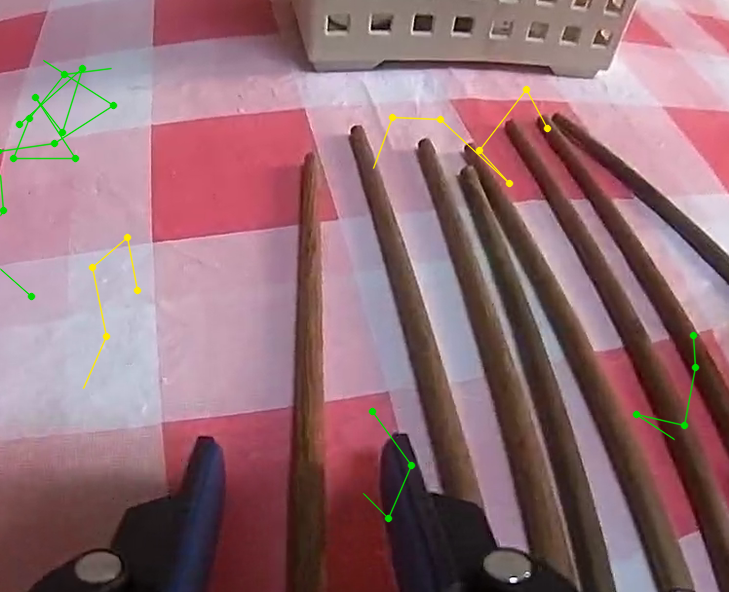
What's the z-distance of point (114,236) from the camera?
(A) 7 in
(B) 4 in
(A)
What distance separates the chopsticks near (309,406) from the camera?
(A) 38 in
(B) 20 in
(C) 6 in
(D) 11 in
(C)
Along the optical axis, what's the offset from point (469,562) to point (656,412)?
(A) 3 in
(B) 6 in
(A)
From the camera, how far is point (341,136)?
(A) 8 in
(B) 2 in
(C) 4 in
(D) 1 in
(A)
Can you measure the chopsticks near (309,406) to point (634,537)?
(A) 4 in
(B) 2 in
(A)
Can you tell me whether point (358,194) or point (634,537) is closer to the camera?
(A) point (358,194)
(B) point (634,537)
(B)
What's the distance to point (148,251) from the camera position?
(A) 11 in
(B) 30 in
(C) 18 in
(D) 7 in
(D)
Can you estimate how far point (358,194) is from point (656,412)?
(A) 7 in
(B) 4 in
(B)
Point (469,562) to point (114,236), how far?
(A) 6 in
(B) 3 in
(A)
